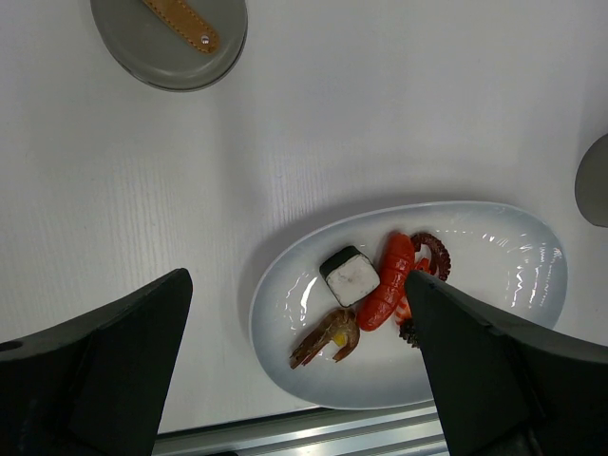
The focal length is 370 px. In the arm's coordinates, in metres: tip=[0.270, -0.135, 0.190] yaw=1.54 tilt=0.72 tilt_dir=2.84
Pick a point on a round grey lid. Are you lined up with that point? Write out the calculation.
Round grey lid: at (592, 176)
Where the gripper would land if it went straight down: (255, 217)
Offset right in the image ≈ 0.338 m
Offset up in the image ≈ 0.039 m
Image right, in the arm's axes = (cos(yaw), sin(yaw)) = (cos(1.54), sin(1.54)) = (0.031, 1.000)
Image up, in the arm's axes = (-sin(yaw), cos(yaw)) = (-1.000, 0.031)
Move = offset right × image right + offset up × image up = 0.338 × (0.031, 1.000) + 0.039 × (-1.000, 0.031) = (-0.029, 0.339) m
Target = tip + move = (0.270, -0.135) + (-0.029, 0.339) = (0.241, 0.204) m
Distance to move = √((-0.029)² + 0.339²) = 0.340 m
Lined up (within 0.02 m)? 0.340 ≥ 0.02, so no
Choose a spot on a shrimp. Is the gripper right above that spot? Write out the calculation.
Shrimp: at (338, 327)
Where the gripper would land if it went straight down: (255, 217)
Offset right in the image ≈ 0.073 m
Offset up in the image ≈ -0.102 m
Image right, in the arm's axes = (cos(yaw), sin(yaw)) = (cos(1.54), sin(1.54)) = (0.031, 1.000)
Image up, in the arm's axes = (-sin(yaw), cos(yaw)) = (-1.000, 0.031)
Move = offset right × image right + offset up × image up = 0.073 × (0.031, 1.000) + (-0.102) × (-1.000, 0.031) = (0.104, 0.070) m
Target = tip + move = (0.270, -0.135) + (0.104, 0.070) = (0.374, -0.065) m
Distance to move = √(0.104² + 0.070²) = 0.125 m
Lined up (within 0.02 m)? 0.125 ≥ 0.02, so no
